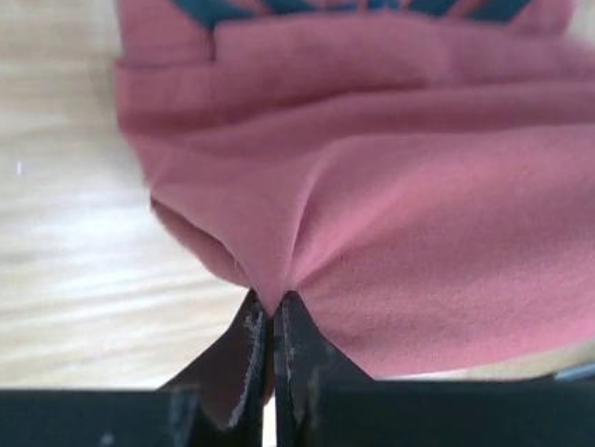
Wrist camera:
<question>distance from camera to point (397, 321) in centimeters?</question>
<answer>17.4 cm</answer>
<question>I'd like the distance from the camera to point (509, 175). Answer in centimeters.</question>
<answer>19.7 cm</answer>
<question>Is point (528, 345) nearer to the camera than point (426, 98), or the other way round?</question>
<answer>point (528, 345)</answer>
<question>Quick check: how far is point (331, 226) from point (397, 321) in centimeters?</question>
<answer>3.7 cm</answer>
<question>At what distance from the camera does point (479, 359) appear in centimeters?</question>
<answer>19.1 cm</answer>
